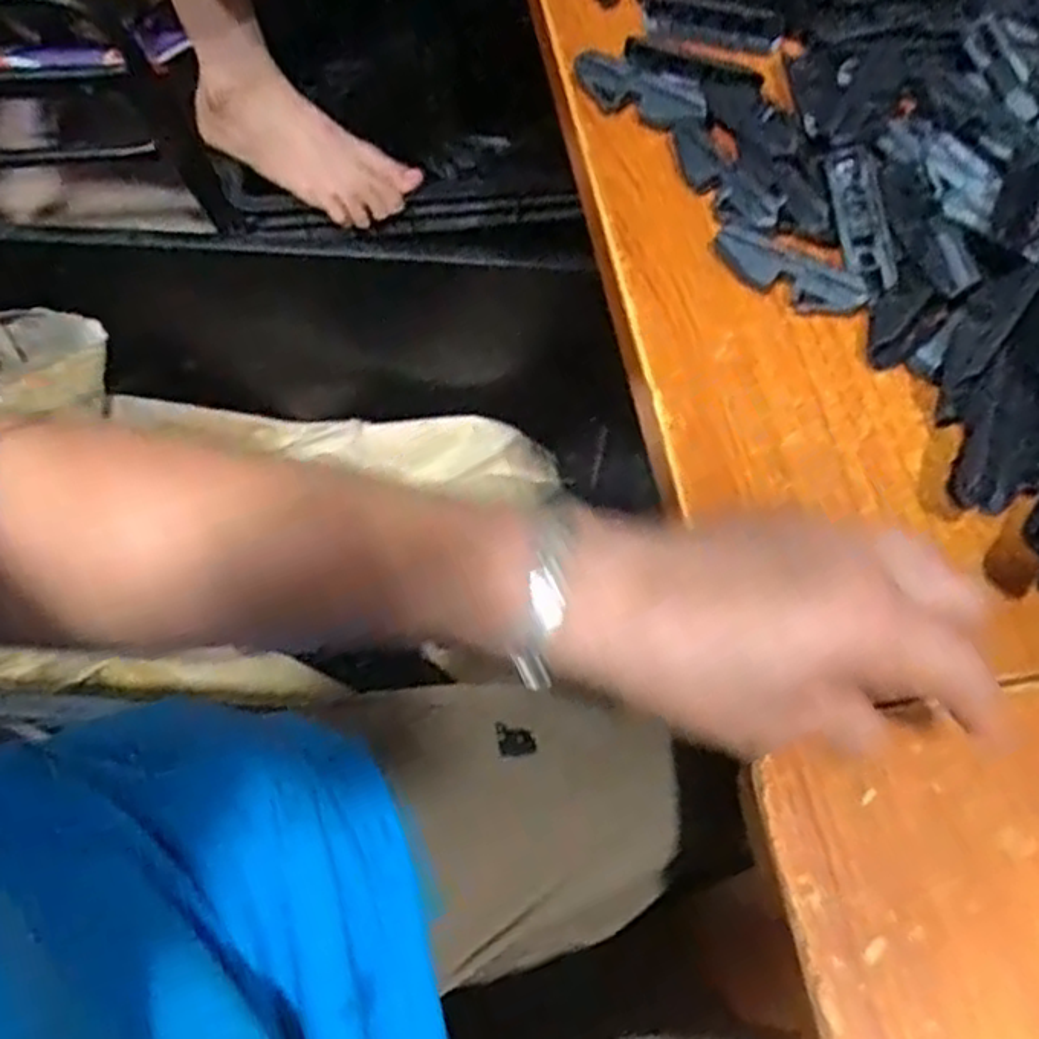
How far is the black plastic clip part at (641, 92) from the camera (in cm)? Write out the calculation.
Edge pixels: (574, 71), (707, 114)
Actual size ≈ 7.2 cm
Size in the image = sqrt((707 - 574)^2 + (114 - 71)^2) = 140 px
Focal length ≈ 1010 px
Distance = focal length * actual size / size in the image = 1010 * 7.2 / 140 = 51.9 cm
